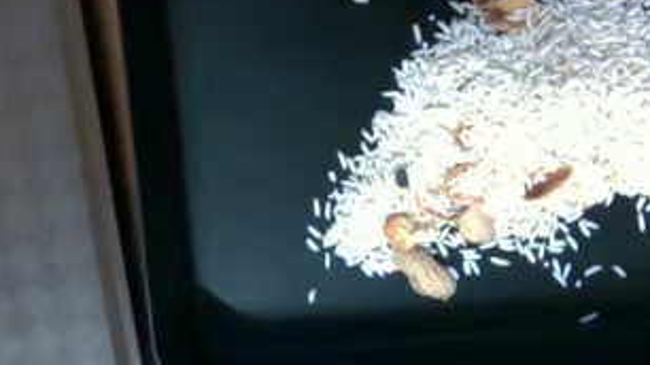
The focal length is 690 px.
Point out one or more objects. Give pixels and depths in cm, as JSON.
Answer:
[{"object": "crumbs", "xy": [595, 107], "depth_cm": 26.8}, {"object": "black tray", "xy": [192, 192], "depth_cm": 26.8}]

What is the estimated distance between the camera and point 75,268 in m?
0.266

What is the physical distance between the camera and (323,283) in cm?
26.8

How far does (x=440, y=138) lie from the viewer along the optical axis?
267 mm

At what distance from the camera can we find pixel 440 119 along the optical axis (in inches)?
10.52

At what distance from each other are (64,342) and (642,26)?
24.8 cm

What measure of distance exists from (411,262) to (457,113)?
58 millimetres

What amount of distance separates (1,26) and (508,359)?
0.235 meters

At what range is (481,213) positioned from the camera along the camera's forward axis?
26.8 centimetres

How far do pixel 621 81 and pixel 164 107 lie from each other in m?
0.167

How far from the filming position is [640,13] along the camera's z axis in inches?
10.57

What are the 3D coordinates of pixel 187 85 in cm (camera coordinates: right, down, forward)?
(-5.4, -3.7, 26.7)

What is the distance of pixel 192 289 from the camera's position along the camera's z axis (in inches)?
10.48

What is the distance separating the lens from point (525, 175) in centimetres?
26.7

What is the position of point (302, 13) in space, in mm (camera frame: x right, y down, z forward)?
(-10, -63, 267)
